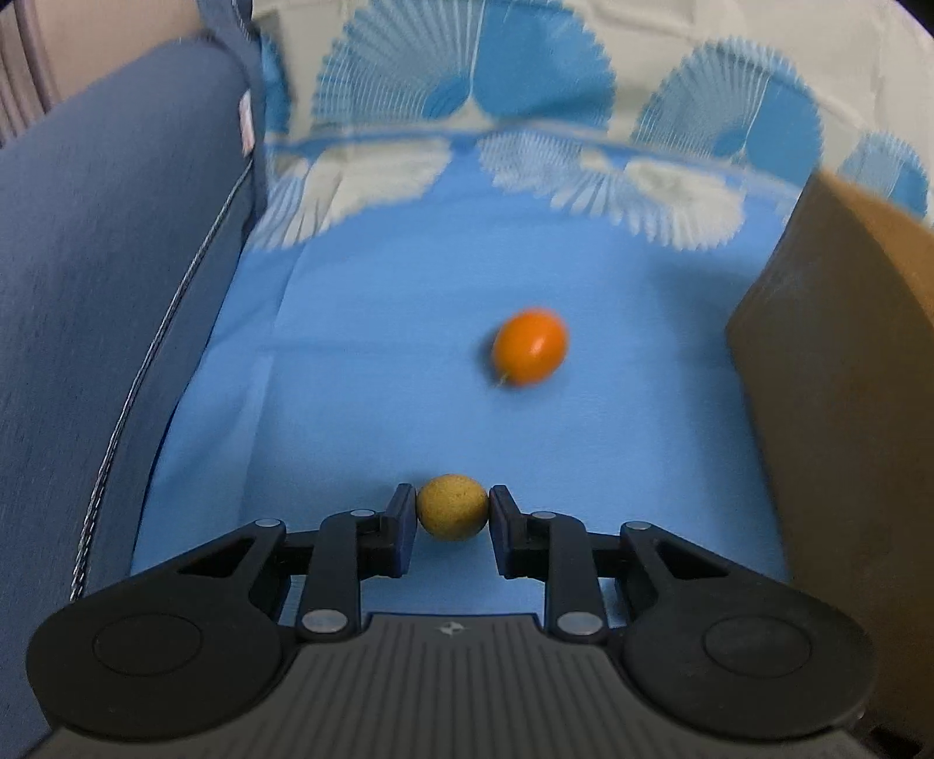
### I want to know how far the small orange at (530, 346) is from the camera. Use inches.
8.3

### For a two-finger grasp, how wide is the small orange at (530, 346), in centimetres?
4.2

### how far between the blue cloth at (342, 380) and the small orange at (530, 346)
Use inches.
3.9

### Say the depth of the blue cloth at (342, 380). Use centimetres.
22.8

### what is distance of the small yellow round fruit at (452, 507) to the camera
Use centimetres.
14.0

